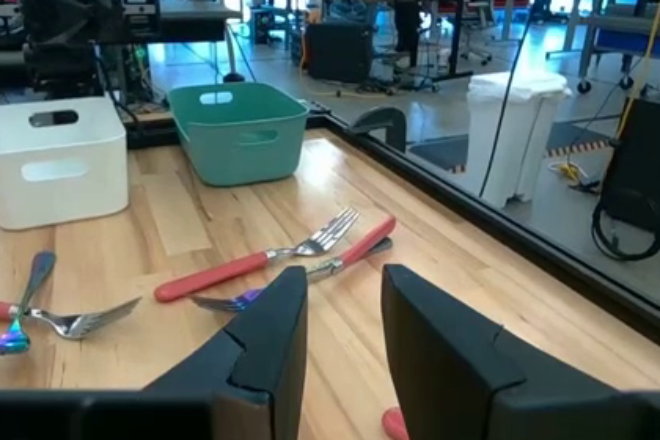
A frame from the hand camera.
Operator: Along the approach direction, how far must the gripper still advance to reach the blue iridescent utensil located at (10, 343)? In mm, please. Reply in plain English.
Robot: Along the tool axis, the blue iridescent utensil located at (10, 343) sits beyond the tool tip by 171 millimetres.
Operator: Relative to the gripper, how far over to the left or right is the blue iridescent utensil located at (10, 343)? In mm, please. Reply in plain English.
Robot: For the fingers to line up with the blue iridescent utensil located at (10, 343), the hand should shift 196 millimetres left.
Operator: In which direction and by how much should the end effector translate sideways to align with the white bin located at (51, 168)? In mm, please. Reply in plain English.
Robot: In the left-right direction, the white bin located at (51, 168) is displaced from the claw by 246 millimetres left.
Operator: Along the approach direction, how far is the white bin located at (51, 168) past the fingertips? In mm, please. Reply in plain English.
Robot: The gripper's remaining advance to be level with the white bin located at (51, 168) is 358 millimetres.
